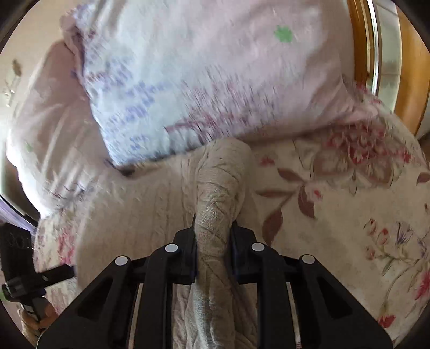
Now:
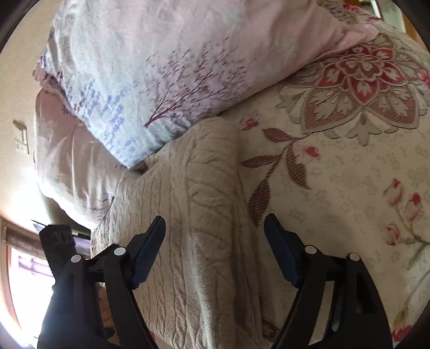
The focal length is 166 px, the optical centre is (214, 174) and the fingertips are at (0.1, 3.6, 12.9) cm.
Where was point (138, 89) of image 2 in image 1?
[182, 90]
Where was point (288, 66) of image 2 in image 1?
[310, 125]
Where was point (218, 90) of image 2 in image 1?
[254, 125]
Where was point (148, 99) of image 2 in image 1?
[186, 104]
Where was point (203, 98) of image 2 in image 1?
[238, 126]
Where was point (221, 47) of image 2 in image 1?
[275, 91]
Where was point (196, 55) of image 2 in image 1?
[253, 87]
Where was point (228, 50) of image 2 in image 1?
[279, 96]
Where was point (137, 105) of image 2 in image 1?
[170, 105]
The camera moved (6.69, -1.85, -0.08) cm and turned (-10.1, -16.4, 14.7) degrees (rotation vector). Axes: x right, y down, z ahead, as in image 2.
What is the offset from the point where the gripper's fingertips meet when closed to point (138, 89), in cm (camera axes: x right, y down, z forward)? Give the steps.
Match in image 1: (182, 90)
Lens distortion: too large to triangulate
Estimated depth ≈ 15.1 cm
Right of the camera ≈ -8.3 cm
Down from the camera ≈ -9.4 cm
From the fingertips = (right, down, depth) − fingertips = (-8.3, -9.4, 15.1) − (0.1, 3.6, 12.9) = (-8.4, -13.0, 2.2) cm
Between the fingers? no
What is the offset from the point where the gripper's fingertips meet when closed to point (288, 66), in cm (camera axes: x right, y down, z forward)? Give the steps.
Match in image 1: (310, 125)
Lens distortion: large, but it has little effect on this depth
With the camera's turn undone = (310, 125) rotated by (10.1, 16.4, -14.7) degrees = (375, 34)
Parallax in x = 375 − 288 = 87 px
Pixels from centre = 375 − 214 = 161 px
Depth = (focal length × move right − pixels from centre × move ahead) ÷ parallax = (166 × 6.69 − 161 × (-0.08)) ÷ 87 = (1110.54 − (-12.88)) ÷ 87 = 1123.42 ÷ 87 = 12.9 cm
Right of the camera ≈ 7.5 cm
Down from the camera ≈ -10.9 cm
From the fingertips = (right, down, depth) − fingertips = (7.5, -10.9, 12.9) − (0.1, 3.6, 12.9) = (7.4, -14.5, 0.0) cm
Between the fingers? no
